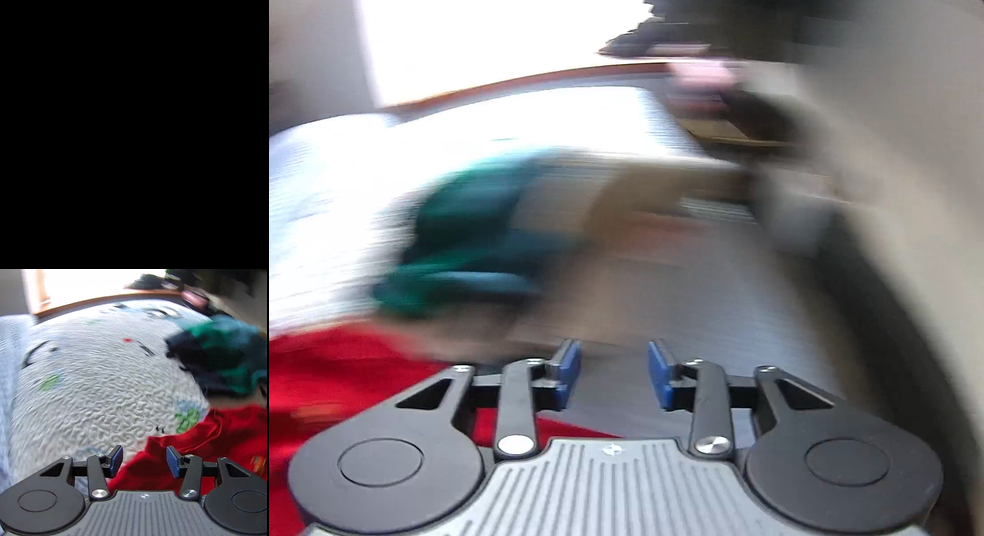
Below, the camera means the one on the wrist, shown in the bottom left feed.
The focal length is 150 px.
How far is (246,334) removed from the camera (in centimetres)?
32.2

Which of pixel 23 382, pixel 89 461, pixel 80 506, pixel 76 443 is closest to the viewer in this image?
pixel 80 506

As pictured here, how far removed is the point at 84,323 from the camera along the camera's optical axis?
1.787ft

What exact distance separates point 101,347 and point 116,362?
89 mm

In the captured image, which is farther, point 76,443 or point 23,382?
point 23,382

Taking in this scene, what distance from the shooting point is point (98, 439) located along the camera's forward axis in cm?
22.2

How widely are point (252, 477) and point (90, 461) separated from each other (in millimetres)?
97

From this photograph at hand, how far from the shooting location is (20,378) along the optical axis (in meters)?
0.334

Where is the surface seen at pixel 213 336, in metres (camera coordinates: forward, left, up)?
(0.339, -0.209, 0.179)

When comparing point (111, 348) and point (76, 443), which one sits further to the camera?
point (111, 348)

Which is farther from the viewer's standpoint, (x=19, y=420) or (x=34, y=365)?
(x=34, y=365)

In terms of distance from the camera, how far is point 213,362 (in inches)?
12.95

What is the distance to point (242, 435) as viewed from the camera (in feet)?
0.650

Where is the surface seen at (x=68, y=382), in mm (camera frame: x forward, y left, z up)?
(309, 141, 45)

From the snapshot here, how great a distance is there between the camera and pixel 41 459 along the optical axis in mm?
199

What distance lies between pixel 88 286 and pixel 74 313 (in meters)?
1.426

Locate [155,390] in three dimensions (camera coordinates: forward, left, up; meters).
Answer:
(0.284, -0.041, 0.023)

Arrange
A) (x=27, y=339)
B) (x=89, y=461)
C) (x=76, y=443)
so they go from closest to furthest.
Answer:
1. (x=89, y=461)
2. (x=76, y=443)
3. (x=27, y=339)

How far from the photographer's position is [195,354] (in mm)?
345

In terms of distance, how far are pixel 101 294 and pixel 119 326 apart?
36.92 inches

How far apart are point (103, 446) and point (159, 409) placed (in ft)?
0.363

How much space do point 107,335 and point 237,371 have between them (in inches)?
15.10

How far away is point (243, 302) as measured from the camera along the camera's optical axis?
904mm
